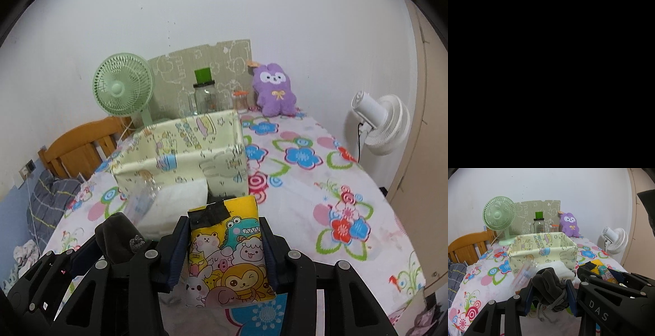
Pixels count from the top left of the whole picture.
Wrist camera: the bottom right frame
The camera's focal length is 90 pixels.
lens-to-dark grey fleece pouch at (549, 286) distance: 9.2 centimeters
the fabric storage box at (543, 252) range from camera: 21.5 centimeters
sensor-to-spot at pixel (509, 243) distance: 52.1 centimeters
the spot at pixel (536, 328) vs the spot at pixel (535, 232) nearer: the spot at pixel (536, 328)
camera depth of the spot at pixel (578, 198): 62.4 centimeters
